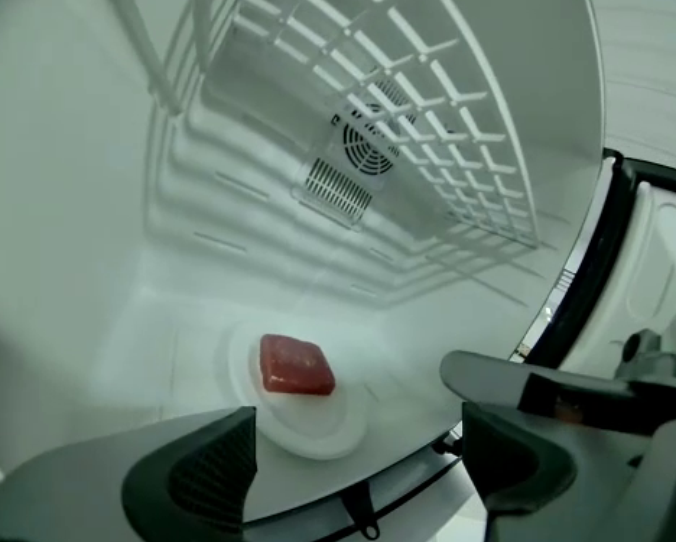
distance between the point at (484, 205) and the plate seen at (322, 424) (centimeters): 27.2
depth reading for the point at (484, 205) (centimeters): 21.2
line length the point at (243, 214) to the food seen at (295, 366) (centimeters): 15.0
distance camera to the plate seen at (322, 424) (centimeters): 15.2
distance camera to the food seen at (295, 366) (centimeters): 18.4
